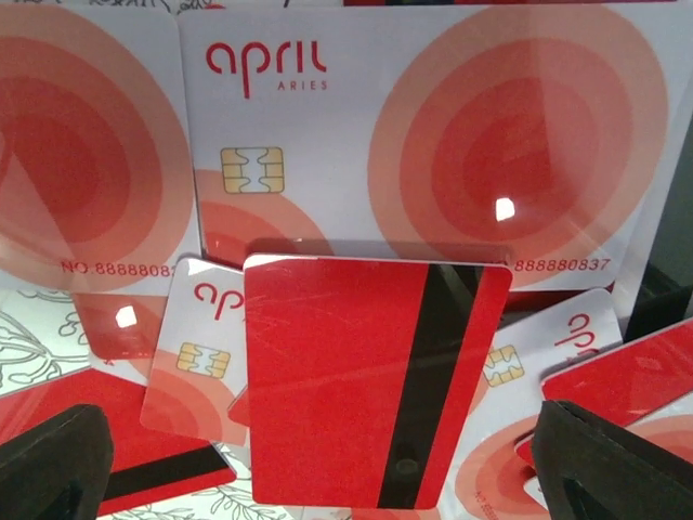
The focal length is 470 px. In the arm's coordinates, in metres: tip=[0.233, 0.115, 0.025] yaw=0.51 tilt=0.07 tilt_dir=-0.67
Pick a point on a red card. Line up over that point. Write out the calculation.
Red card: at (370, 330)
Where the gripper would land: (325, 376)
Error right in the image: about 0.011 m
Error up in the image: about 0.013 m
Image right, in the arm's axes = (cos(yaw), sin(yaw)) = (cos(0.51), sin(0.51)) = (0.873, 0.488)
Image up, in the arm's axes = (-sin(yaw), cos(yaw)) = (-0.488, 0.873)
Move = error right * image right + error up * image up = 0.011 * (0.873, 0.488) + 0.013 * (-0.488, 0.873) = (0.003, 0.017) m
New position = tip + move = (0.233, 0.115) + (0.003, 0.017) = (0.236, 0.132) m
Length of the move = sqrt(0.003^2 + 0.017^2) = 0.017 m
Lined up before moving (within 0.02 m)? 0.017 < 0.02, so yes
